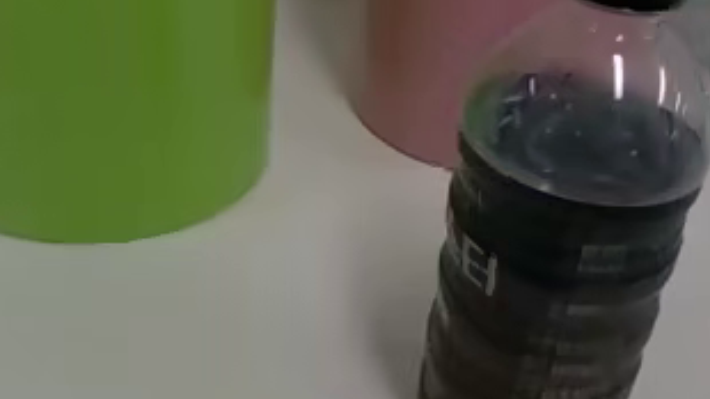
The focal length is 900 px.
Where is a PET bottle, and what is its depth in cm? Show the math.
Position in the image: (571, 225)
Edges: (458, 148), (683, 226)
Apparent size = sqrt((683 - 458)^2 + (226 - 148)^2) = 238 px
True size ≈ 6.3 cm
Depth = focal length * true size / apparent size = 900 * 6.3 / 238 = 23.8 cm
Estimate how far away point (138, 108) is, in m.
0.331
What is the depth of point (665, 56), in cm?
22.0
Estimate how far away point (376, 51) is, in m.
0.436
